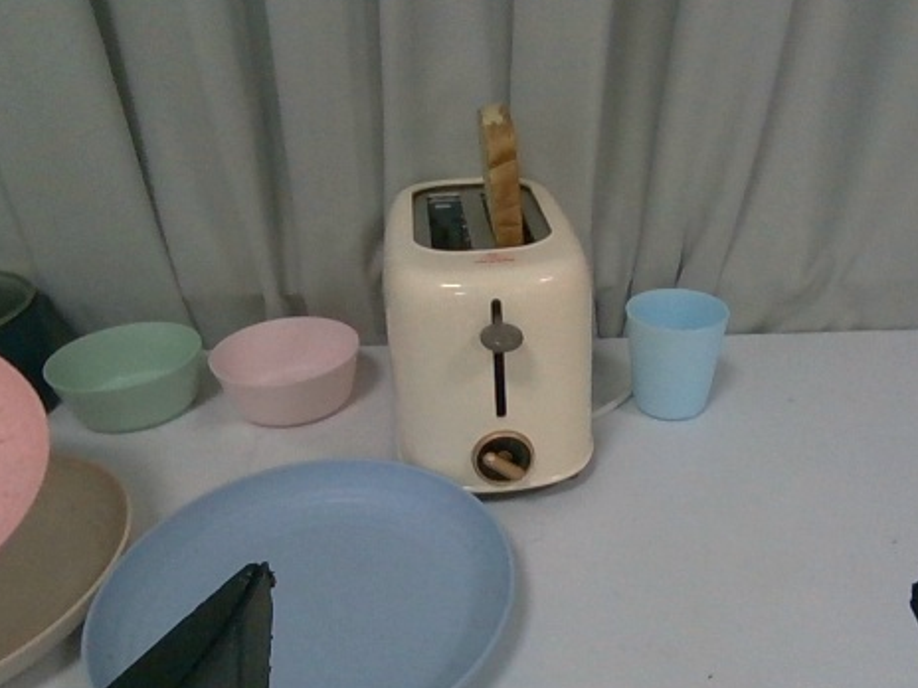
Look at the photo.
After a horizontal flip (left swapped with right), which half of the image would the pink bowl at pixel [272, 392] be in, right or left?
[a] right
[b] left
[a] right
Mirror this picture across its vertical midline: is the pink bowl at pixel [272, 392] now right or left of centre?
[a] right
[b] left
[a] right
